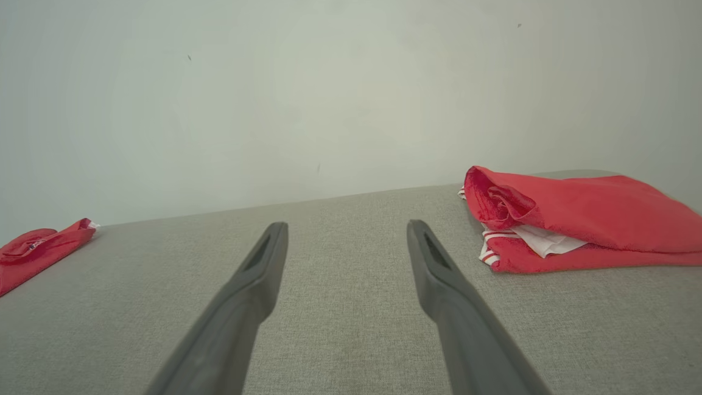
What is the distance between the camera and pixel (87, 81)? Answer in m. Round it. 0.58 metres from the camera.
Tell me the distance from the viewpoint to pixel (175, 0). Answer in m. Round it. Depth: 0.50 metres.
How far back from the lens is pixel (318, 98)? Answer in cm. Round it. The depth is 55 centimetres.
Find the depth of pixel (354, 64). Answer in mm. Somewhere near 518 millimetres.
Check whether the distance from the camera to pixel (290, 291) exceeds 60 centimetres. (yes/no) No
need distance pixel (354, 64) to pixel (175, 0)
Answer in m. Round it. Close to 0.32 metres.
